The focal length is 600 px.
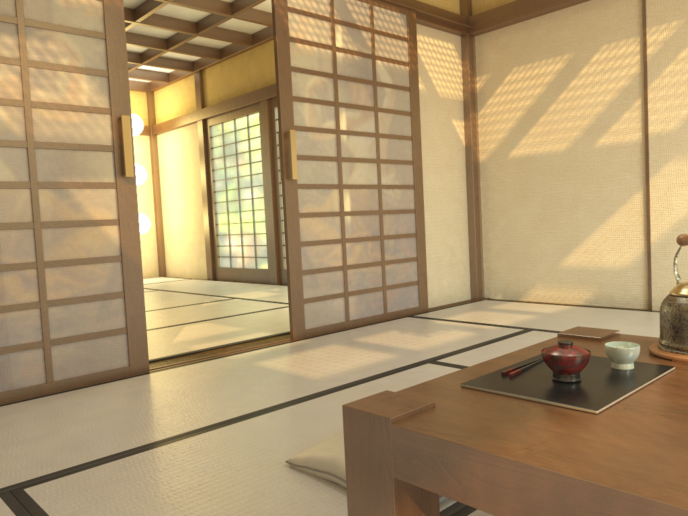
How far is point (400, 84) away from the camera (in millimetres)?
4353

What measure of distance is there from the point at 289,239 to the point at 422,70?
195cm

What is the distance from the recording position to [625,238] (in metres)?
4.26

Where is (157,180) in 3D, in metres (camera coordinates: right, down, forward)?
(-2.93, -1.22, 9.35)

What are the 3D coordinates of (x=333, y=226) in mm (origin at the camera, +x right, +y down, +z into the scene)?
(-69, -206, 3922)

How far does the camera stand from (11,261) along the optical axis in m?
2.63

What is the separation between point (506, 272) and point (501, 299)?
0.24 meters

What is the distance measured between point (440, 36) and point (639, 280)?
2.43 m

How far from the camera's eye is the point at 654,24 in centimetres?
399

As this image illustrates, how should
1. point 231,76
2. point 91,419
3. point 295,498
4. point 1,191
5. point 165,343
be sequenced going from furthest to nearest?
1. point 231,76
2. point 165,343
3. point 1,191
4. point 91,419
5. point 295,498

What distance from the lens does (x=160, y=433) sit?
6.88 ft

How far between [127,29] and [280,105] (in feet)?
12.4

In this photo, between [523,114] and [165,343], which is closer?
[165,343]

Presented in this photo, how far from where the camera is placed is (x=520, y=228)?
4.86 meters

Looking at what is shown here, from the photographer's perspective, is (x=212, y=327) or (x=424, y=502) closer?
(x=424, y=502)

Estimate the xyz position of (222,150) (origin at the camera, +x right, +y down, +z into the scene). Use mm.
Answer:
(-1633, -1443, 8021)

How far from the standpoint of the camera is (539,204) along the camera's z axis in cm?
473

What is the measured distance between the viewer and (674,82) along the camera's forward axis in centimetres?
393

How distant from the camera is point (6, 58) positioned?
2.60m

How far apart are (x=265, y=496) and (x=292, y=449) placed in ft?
1.06

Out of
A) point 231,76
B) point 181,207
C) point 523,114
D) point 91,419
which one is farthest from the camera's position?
point 181,207

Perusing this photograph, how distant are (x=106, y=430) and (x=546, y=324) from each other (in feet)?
8.78

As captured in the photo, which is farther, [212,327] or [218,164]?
[218,164]
